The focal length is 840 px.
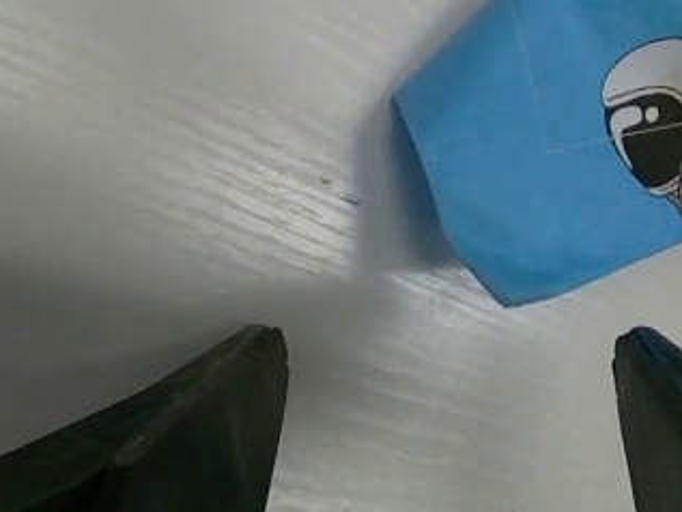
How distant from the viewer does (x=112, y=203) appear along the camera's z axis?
14.5cm

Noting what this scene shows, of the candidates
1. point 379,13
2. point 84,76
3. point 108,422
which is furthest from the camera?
point 379,13

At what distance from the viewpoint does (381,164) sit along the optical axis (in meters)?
0.165

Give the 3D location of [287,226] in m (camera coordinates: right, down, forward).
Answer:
(-0.009, -0.005, 0.158)

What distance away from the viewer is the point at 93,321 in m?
0.145

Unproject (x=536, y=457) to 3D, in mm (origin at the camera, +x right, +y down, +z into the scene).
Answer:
(45, 46, 189)

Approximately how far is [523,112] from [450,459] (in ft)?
0.244

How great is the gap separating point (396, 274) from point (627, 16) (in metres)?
0.073

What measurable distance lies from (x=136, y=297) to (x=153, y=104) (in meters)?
0.032

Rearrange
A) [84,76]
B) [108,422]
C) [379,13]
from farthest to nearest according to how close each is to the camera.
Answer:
1. [379,13]
2. [84,76]
3. [108,422]

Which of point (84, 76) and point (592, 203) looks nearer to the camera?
point (84, 76)

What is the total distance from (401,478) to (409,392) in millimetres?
18

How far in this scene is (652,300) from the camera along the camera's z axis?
20.1 cm

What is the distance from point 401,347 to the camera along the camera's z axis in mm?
171

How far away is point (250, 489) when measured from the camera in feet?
0.441

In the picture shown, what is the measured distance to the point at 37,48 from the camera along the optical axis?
0.452 feet

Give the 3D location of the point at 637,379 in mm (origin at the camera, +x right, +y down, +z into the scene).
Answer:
(48, 20, 130)

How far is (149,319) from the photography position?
14.9 centimetres

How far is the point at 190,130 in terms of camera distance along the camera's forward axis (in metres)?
0.149

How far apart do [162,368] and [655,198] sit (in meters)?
0.110

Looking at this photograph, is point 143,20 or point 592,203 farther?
point 592,203

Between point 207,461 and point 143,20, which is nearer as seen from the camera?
point 207,461

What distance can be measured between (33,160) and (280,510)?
7.6 centimetres
